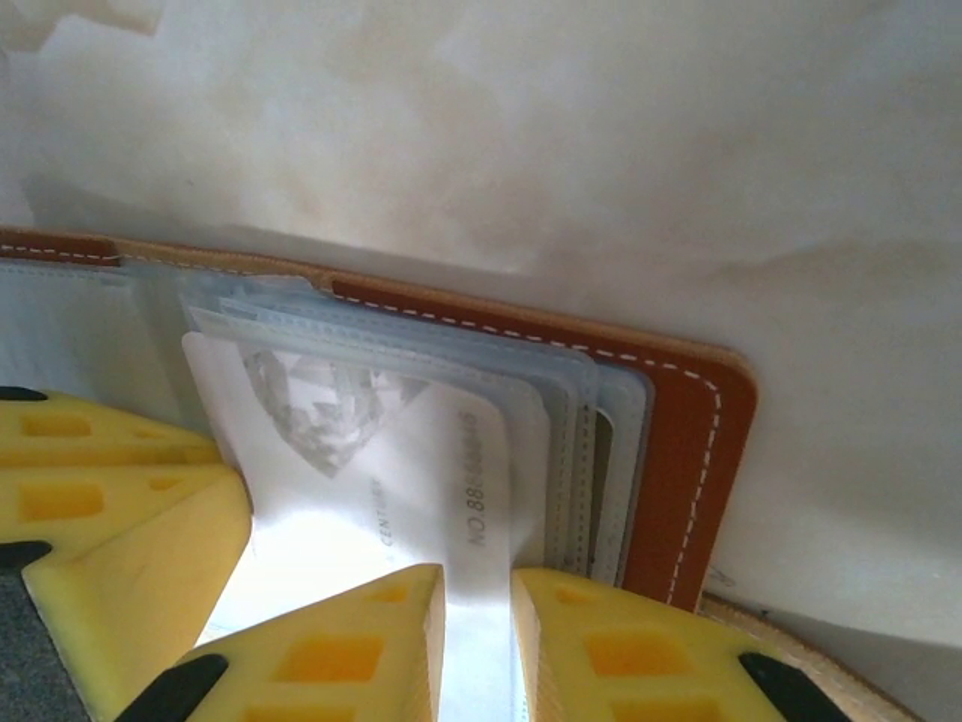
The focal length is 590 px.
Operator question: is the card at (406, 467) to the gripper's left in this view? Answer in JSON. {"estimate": true}
